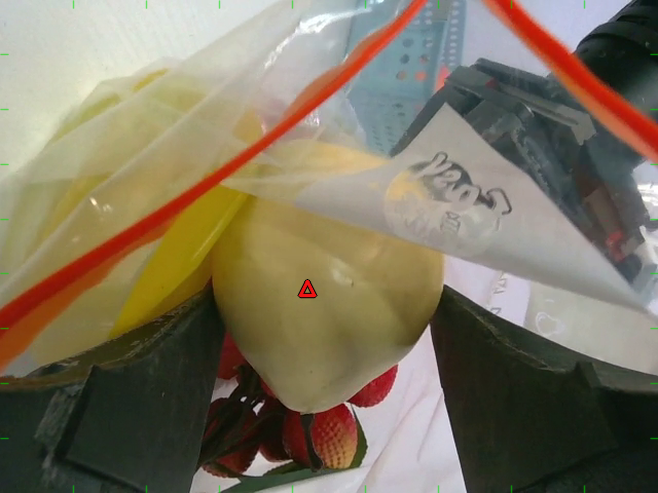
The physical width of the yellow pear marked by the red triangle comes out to 0.065 m.
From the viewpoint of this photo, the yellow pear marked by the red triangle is 0.114 m away.
